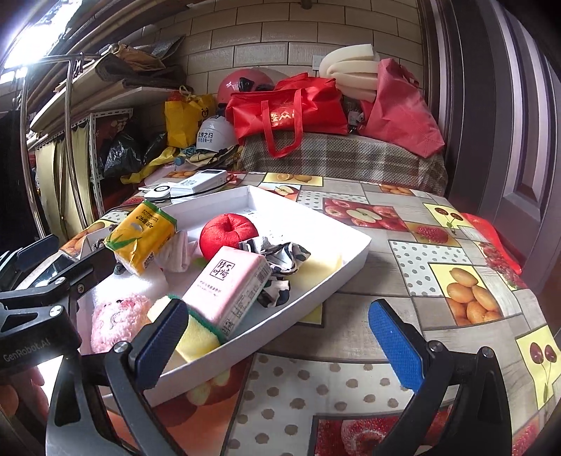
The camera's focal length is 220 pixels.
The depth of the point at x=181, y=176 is 587 millimeters.
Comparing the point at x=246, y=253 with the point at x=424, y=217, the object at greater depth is the point at x=424, y=217.
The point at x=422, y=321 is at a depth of 178 millimeters.
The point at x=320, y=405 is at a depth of 117 millimeters.
